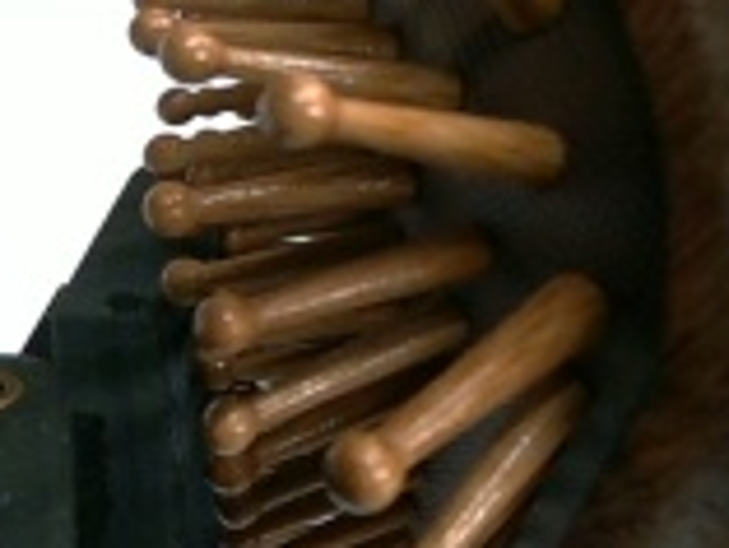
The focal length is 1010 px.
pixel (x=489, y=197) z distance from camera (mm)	80
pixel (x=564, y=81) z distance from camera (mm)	71
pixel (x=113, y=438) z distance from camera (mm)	87
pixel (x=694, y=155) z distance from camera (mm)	57
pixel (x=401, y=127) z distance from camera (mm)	71
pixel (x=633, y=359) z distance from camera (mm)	69
